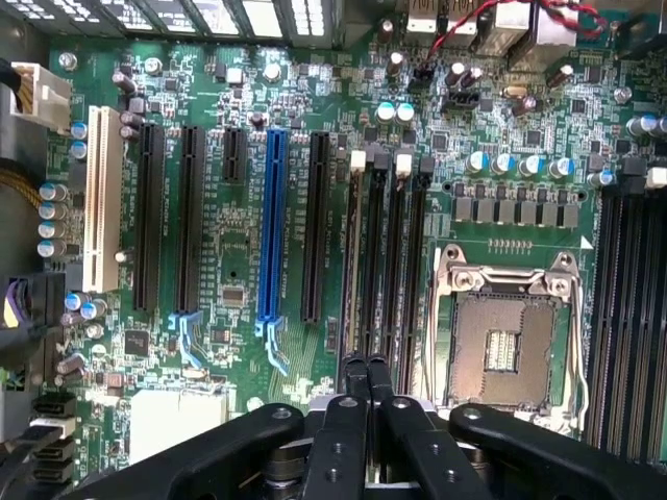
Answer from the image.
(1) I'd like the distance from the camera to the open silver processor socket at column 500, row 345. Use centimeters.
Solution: 20.3 cm
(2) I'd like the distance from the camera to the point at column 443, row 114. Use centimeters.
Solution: 20.0 cm
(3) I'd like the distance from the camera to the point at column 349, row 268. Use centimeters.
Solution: 20.1 cm
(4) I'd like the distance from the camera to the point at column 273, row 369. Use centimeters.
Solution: 20.6 cm
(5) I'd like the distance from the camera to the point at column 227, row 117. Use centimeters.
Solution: 20.1 cm
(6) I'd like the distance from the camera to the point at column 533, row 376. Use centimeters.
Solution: 20.3 cm
